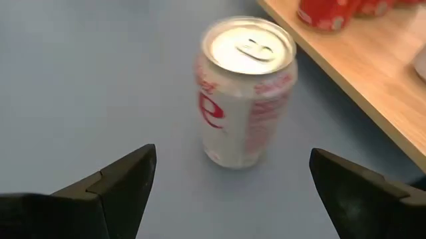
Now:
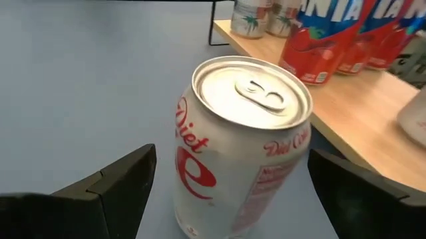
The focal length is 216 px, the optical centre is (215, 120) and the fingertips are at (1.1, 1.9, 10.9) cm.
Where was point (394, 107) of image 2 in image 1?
[415, 48]
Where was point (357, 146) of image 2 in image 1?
[363, 90]
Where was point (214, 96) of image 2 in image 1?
[220, 54]
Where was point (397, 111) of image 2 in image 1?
[415, 53]
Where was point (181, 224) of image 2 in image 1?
[208, 153]
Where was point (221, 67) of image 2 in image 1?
[227, 29]
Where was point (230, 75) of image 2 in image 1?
[234, 35]
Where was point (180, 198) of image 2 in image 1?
[203, 129]
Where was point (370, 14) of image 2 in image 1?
out of view
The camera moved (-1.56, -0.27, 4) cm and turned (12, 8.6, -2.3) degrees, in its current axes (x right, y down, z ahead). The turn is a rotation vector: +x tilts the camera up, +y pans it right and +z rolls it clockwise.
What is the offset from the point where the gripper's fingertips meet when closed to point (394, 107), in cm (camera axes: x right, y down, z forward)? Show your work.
In image 1: (415, 48)
Lens distortion: small
Corrected for the turn = (415, 48) rotated by (-12, -8.6, 2.3) degrees = (357, 107)
Parallax in x = 357 - 394 = -37 px
Pixels from centre = 357 - 215 = 142 px
Depth = (focal length · move right - pixels from centre · move ahead) / parallax = (216 · (-1.56) - 142 · 4) / (-37) = (-336.96 - 568) / (-37) = -904.96 / (-37) = 24.5 cm
Right of the camera ≈ 20.6 cm
Down from the camera ≈ -1.6 cm
Offset = (right, down, depth) - fingertips = (20.6, -1.6, 24.5) - (1.1, 1.9, 10.9) = (19.5, -3.5, 13.6) cm
Would the fingertips close on that exact spot? no
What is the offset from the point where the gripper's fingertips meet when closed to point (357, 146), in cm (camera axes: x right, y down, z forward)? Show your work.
In image 1: (363, 90)
Lens distortion: small
Corrected for the turn = (363, 90) rotated by (-12, -8.6, 2.3) degrees = (319, 141)
Parallax in x = 319 - 357 = -38 px
Pixels from centre = 319 - 215 = 104 px
Depth = (focal length · move right - pixels from centre · move ahead) / parallax = (216 · (-1.56) - 104 · 4) / (-38) = (-336.96 - 416) / (-38) = -752.96 / (-38) = 19.8 cm
Right of the camera ≈ 13.2 cm
Down from the camera ≈ 2.4 cm
Offset = (right, down, depth) - fingertips = (13.2, 2.4, 19.8) - (1.1, 1.9, 10.9) = (12.1, 0.5, 8.9) cm
Would the fingertips close on that exact spot? no
